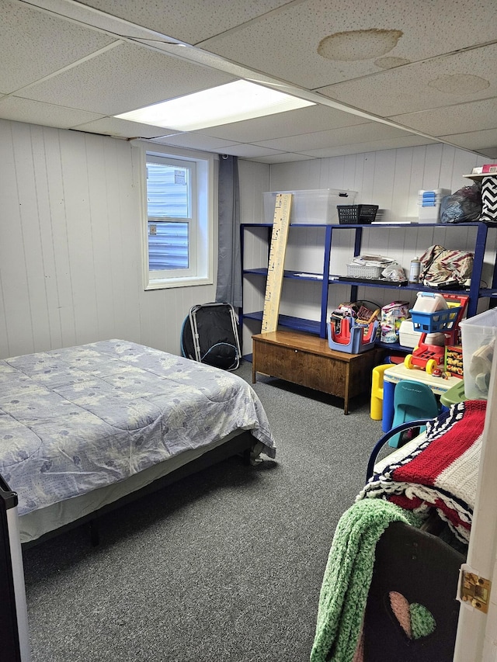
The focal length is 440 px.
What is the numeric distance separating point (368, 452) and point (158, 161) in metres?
3.13

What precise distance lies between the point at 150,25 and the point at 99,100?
132 centimetres

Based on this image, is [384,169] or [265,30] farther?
[384,169]

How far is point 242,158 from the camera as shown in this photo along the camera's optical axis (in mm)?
4629

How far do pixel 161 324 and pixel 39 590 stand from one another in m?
2.69

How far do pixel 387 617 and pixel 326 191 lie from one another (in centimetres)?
356

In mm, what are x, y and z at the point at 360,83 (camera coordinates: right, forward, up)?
(465, 1845, 1028)

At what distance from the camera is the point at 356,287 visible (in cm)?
427

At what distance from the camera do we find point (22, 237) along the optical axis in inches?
131

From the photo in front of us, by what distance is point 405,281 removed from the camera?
363cm

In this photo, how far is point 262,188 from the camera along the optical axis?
494cm

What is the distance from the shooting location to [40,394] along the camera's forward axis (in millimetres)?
2510

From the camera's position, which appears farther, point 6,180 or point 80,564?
point 6,180

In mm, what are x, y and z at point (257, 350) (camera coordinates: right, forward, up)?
(87, 4324, -189)

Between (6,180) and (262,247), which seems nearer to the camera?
(6,180)

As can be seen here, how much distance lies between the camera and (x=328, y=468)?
2889 mm

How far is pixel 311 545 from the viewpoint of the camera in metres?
2.19

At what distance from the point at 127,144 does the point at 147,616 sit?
3411mm

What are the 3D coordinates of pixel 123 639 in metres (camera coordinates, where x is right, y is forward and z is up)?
(-0.47, 1.68, -1.16)

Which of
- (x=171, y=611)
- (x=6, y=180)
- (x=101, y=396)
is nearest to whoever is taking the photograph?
(x=171, y=611)

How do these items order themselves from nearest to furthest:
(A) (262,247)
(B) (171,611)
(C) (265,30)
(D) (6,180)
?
(C) (265,30), (B) (171,611), (D) (6,180), (A) (262,247)

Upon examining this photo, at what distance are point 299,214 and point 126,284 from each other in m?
1.78

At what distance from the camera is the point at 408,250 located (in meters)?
3.92
